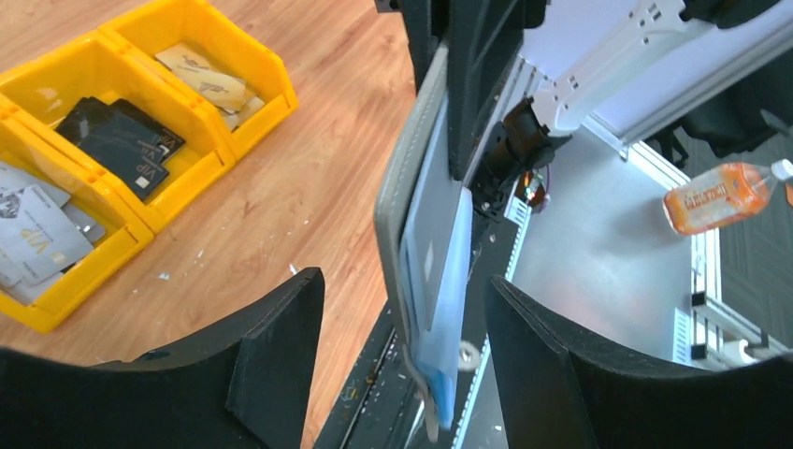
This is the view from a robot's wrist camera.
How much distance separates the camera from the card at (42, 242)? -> 36.8 centimetres
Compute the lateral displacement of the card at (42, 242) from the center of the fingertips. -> left: 33.5 centimetres
